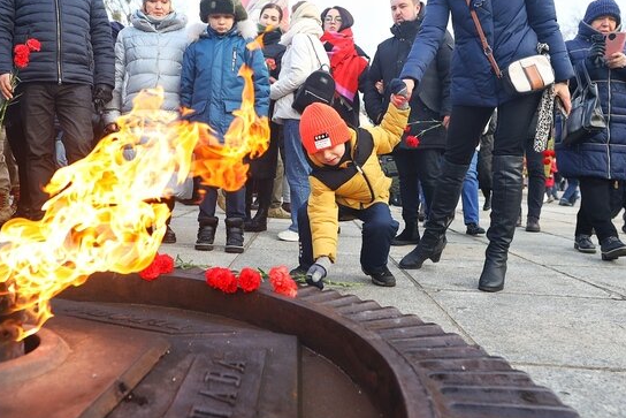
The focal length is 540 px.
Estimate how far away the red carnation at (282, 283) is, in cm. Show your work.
Opposite edges: (274, 266), (292, 297)
Real span: about 12.4 cm
Apparent span = sqrt((292 - 274)^2 + (297 - 266)^2) = 36 px
Distance = focal length * real span / apparent span = 540 * 12.4 / 36 = 186.0 cm
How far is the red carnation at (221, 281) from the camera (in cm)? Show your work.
Opposite edges: (205, 279), (237, 279)
Real span: about 11.4 cm
Apparent span = 237 - 205 = 32 px
Distance = focal length * real span / apparent span = 540 * 11.4 / 32 = 192.4 cm
